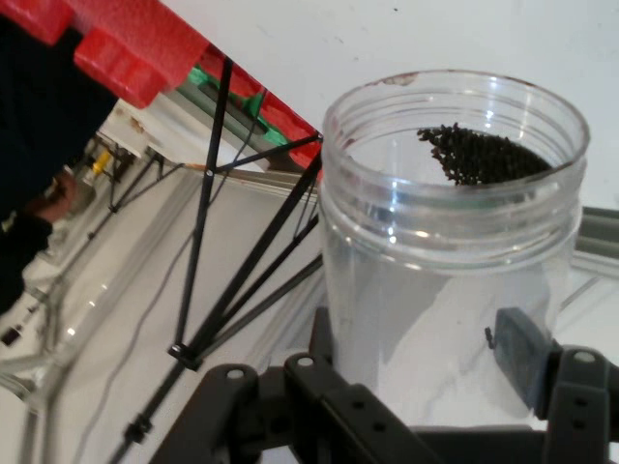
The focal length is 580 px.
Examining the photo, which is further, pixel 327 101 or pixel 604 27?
pixel 327 101

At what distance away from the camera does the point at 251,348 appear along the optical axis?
3.980ft

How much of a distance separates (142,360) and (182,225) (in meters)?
0.766

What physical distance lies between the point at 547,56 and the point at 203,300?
63.17 inches

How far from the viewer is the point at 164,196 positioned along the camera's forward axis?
3.022m

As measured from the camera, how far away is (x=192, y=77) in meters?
1.196

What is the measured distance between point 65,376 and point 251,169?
1.605 meters

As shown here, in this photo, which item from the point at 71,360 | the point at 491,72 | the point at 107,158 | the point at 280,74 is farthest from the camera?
the point at 107,158

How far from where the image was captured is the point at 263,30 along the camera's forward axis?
62.0cm

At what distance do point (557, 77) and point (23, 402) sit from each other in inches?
110.91

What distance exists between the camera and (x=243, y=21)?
0.633m

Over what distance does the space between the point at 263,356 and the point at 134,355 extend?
1.071 metres

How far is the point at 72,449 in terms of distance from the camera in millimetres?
1999

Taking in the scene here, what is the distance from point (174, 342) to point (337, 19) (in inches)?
23.90

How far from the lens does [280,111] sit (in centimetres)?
106.2

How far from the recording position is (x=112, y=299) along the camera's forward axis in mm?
2693

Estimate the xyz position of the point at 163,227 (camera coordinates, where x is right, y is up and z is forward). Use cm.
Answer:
(-68.7, 2.2, 276.6)

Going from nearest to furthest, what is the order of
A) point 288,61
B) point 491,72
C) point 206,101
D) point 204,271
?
point 491,72 → point 288,61 → point 206,101 → point 204,271

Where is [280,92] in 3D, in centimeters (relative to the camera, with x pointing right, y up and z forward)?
(-3.9, 18.6, 77.6)

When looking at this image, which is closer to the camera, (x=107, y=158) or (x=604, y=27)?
(x=604, y=27)

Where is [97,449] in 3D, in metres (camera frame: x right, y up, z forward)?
(-0.661, -0.680, 1.840)

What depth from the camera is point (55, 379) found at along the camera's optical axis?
264.2 centimetres

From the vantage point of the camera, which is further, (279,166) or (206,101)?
(279,166)
